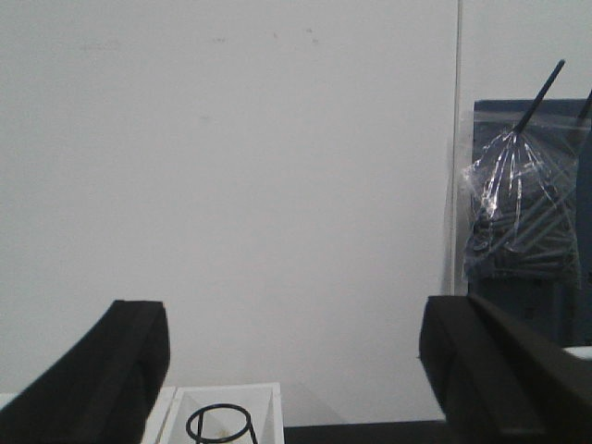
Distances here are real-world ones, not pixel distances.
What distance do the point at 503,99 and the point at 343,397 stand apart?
0.563m

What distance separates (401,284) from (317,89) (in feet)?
1.157

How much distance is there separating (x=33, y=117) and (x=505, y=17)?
29.75 inches

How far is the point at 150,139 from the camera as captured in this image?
2.368 ft

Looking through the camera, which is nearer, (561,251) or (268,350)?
(561,251)

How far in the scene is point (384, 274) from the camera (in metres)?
0.767

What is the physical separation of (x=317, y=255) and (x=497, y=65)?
0.423 m

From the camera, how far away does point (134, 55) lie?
0.707 meters

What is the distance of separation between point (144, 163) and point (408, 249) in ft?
1.483

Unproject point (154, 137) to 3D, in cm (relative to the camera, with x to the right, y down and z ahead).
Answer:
(-22.1, -11.0, 72.2)

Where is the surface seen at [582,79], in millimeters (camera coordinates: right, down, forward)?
(466, -208, 747)

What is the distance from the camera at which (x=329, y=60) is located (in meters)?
0.725

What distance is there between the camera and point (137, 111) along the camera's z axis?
71.6 centimetres

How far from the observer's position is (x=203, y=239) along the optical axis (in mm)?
744

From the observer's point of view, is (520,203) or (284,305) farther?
(284,305)

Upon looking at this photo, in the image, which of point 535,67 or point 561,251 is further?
point 535,67

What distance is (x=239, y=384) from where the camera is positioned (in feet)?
2.544

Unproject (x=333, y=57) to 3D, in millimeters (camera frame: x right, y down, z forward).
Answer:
(60, -237, 725)

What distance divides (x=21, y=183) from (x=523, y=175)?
0.775 metres

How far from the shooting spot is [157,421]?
2.035ft

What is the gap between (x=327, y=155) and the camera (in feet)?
2.430
